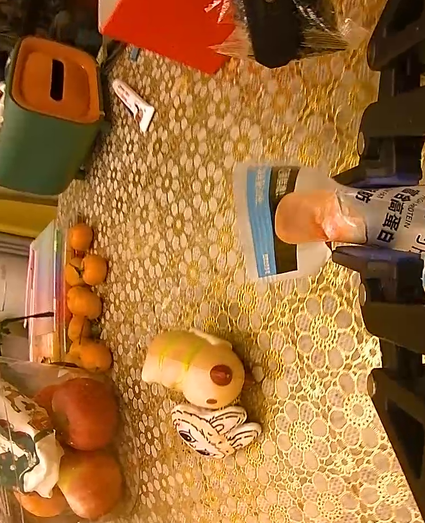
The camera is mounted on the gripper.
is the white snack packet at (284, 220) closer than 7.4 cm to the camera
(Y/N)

N

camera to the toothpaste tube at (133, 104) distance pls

The toothpaste tube at (133, 104) sits about 44.1 cm away.

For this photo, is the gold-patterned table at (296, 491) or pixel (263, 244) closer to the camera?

Pixel (263, 244) is the nearer one.

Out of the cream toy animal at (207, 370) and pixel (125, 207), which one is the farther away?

Looks like pixel (125, 207).

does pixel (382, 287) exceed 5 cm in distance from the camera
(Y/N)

Y

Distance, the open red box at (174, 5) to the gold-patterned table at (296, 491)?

approx 34.6 cm

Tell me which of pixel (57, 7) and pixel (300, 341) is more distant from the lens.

Pixel (57, 7), it's more distant.

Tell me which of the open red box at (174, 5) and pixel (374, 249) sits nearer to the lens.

I'd say pixel (374, 249).

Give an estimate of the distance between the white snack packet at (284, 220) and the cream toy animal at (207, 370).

roughly 14.3 cm

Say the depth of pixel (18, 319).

Close to 162.2 cm.

